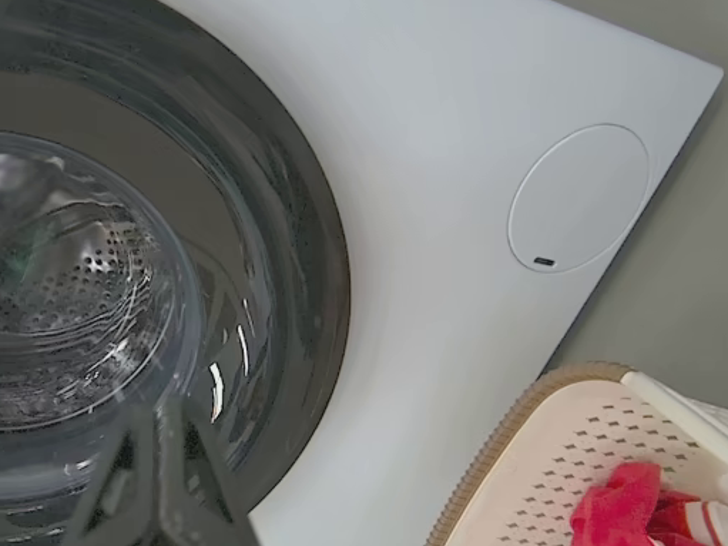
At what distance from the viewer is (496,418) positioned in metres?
0.635

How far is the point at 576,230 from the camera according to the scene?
1.841 feet

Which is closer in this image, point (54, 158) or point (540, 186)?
point (54, 158)

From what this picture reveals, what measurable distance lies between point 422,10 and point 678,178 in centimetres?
26.4

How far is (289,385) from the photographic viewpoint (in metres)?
0.516

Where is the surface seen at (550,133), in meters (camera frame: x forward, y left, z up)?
(0.511, -0.115, 0.089)

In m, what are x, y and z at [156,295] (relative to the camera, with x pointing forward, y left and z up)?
(0.491, 0.146, -0.017)

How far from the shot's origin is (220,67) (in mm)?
391

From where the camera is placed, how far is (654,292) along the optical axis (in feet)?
1.967

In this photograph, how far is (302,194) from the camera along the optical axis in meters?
0.445

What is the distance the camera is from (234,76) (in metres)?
0.395

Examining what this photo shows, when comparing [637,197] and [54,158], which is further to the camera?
[637,197]

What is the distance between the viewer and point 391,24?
1.418 ft

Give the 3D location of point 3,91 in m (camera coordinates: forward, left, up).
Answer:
(0.354, 0.193, 0.101)

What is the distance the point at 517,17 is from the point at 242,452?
341 millimetres

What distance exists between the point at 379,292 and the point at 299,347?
7.0 centimetres

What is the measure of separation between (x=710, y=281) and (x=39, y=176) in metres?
0.466

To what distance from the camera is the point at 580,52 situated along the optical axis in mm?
490

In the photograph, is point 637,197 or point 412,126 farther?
point 637,197

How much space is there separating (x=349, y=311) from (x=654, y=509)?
0.737 ft

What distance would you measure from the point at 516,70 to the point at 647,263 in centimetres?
21.1
